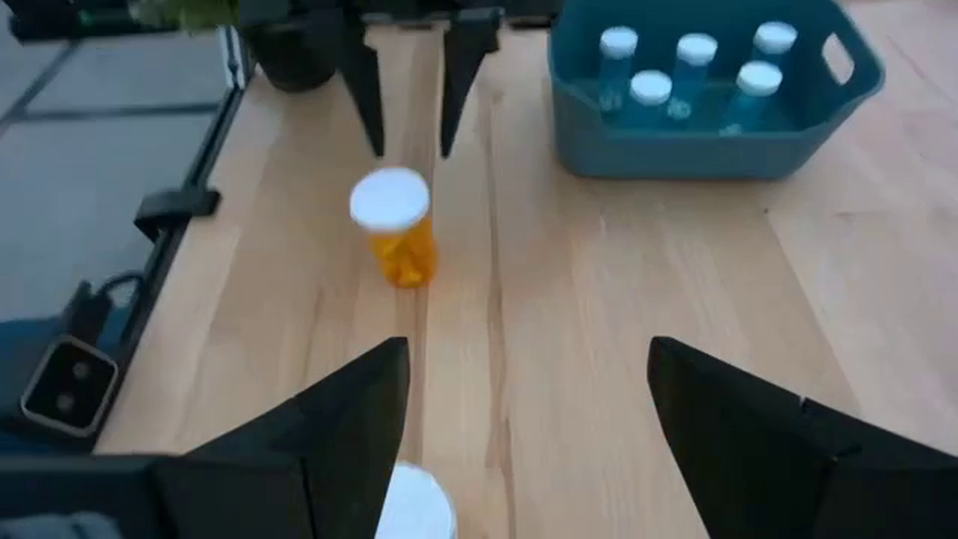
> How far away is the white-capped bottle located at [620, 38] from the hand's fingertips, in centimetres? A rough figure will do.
Measured from the fingertips, the white-capped bottle located at [620, 38] is 33 cm away.
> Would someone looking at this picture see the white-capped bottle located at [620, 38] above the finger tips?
Yes.
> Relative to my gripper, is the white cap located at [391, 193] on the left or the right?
Aligning the TCP with the white cap located at [391, 193] requires a shift to the left.
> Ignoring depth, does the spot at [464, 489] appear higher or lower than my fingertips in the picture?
In the picture, the spot at [464, 489] appears lower than the fingertips.
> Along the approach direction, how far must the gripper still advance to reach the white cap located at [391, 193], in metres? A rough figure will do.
The forward offset of the white cap located at [391, 193] from the gripper's fingertips along the approach axis is 0.18 m.
